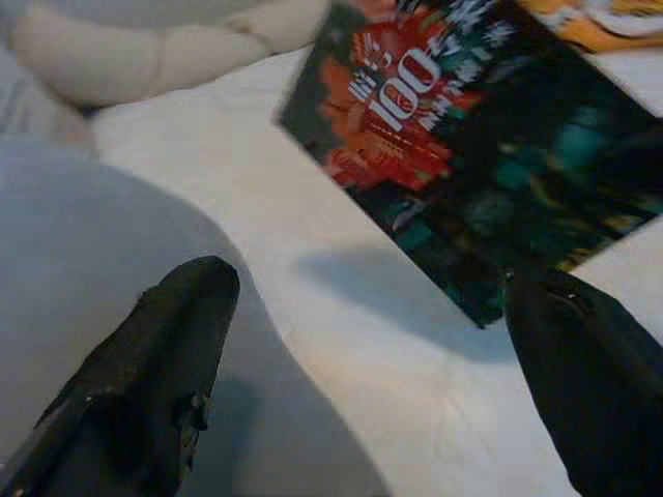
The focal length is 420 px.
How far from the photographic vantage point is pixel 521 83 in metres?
0.213

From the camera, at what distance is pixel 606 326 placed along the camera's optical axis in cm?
7.2

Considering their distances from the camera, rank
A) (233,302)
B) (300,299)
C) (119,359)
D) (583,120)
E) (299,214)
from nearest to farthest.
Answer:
(119,359)
(233,302)
(583,120)
(300,299)
(299,214)

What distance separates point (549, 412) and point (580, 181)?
0.177 metres

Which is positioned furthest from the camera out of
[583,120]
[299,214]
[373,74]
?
[299,214]

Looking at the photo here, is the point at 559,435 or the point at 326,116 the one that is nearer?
the point at 559,435

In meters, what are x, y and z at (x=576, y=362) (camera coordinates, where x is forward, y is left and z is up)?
(0.074, -0.042, -0.019)

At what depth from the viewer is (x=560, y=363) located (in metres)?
0.078

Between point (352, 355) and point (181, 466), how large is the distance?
0.276 metres

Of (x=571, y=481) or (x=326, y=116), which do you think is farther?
(x=326, y=116)

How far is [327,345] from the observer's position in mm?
355

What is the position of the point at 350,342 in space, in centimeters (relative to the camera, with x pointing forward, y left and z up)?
(35.3, -1.3, -7.5)

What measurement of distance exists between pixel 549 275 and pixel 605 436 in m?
0.032

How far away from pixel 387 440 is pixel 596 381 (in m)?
0.242

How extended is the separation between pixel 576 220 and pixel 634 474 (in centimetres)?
19.5

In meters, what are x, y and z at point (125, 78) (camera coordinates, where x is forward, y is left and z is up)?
(0.927, 0.455, 0.379)

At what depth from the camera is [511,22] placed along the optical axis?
20.2cm

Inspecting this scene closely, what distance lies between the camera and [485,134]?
23.3cm

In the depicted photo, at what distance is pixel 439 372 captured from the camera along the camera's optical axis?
31.9 cm

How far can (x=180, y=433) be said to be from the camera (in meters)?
0.073

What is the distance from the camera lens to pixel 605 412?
2.67 inches

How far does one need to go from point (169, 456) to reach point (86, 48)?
1.059m

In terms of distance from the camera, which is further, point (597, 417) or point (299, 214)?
point (299, 214)
